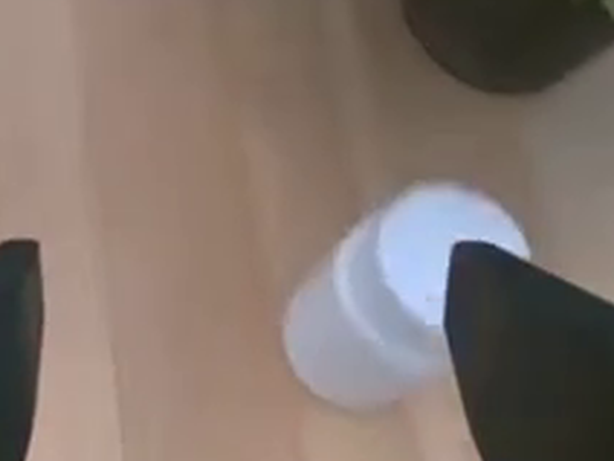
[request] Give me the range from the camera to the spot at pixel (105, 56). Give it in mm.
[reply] 287 mm.
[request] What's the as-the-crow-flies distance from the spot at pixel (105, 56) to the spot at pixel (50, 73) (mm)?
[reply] 19 mm or so.
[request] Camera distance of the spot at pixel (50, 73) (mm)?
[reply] 280 mm.
